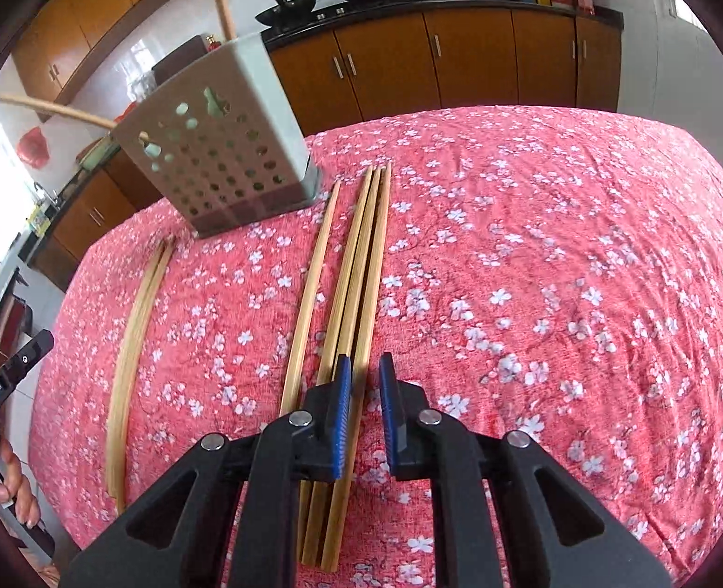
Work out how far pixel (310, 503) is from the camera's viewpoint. Roughly 105 mm.
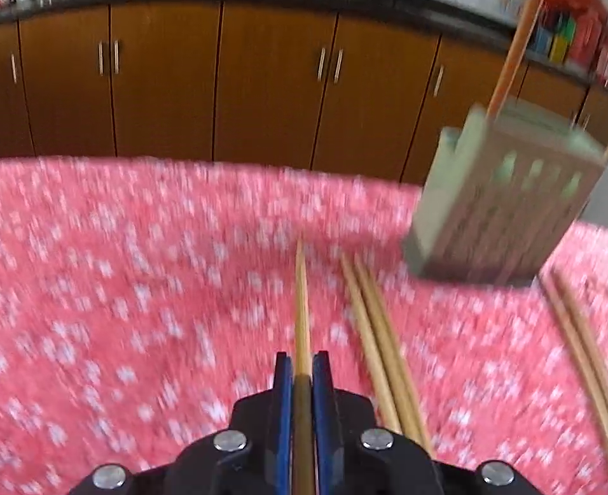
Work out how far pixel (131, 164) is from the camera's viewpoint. Roughly 373 mm.
